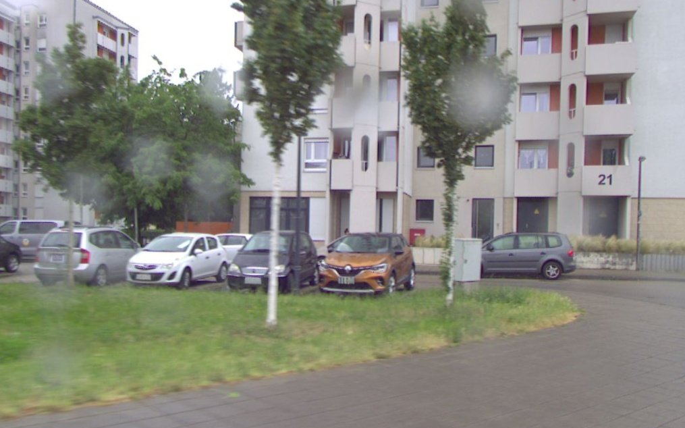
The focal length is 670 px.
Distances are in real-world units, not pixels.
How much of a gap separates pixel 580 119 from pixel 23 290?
1004 inches

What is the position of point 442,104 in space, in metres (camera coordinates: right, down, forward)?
(1.56, -1.66, 10.99)

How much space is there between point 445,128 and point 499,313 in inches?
118

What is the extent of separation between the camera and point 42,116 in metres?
14.6

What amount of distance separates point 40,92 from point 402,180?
1849 cm

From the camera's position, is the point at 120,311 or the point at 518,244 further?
the point at 518,244

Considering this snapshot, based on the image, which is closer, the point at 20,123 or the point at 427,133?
the point at 427,133

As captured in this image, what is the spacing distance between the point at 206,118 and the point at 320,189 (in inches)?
309

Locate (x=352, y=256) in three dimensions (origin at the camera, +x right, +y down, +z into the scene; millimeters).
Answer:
(221, 982, 16016)

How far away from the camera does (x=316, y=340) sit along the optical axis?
26.2ft

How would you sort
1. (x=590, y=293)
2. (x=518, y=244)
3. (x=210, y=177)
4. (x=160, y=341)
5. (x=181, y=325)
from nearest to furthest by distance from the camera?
(x=160, y=341)
(x=181, y=325)
(x=590, y=293)
(x=518, y=244)
(x=210, y=177)

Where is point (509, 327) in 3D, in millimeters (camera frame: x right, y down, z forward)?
(2428, 1611, 10087)

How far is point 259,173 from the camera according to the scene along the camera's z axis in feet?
105

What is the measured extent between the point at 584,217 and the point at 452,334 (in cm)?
2438

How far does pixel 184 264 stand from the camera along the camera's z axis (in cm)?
1752

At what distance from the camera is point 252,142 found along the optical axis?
3191 cm

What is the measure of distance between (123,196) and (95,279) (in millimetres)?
13859

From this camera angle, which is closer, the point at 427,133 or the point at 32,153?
the point at 427,133

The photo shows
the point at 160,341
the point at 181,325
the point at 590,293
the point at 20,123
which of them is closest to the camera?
the point at 160,341

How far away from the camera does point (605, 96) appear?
3333 centimetres

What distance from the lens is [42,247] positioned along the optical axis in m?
17.3

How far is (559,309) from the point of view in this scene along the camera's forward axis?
40.2 ft

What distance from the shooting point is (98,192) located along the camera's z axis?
34596mm
